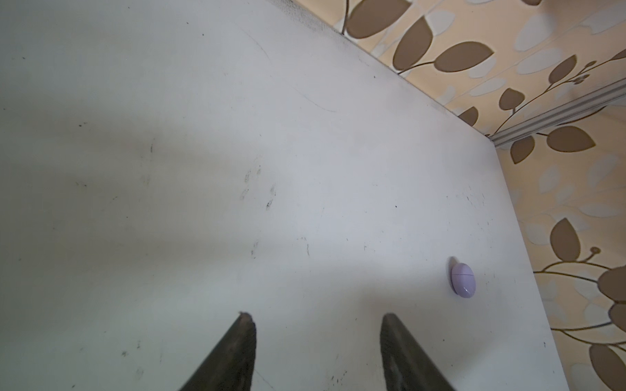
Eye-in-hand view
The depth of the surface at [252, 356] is 9.4 centimeters.
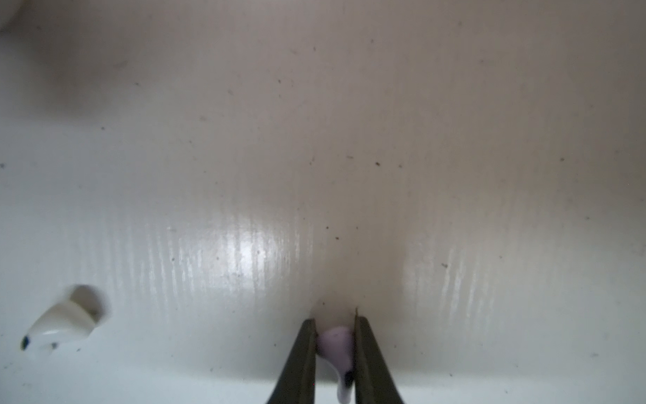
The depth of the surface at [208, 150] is 8.5 centimeters.
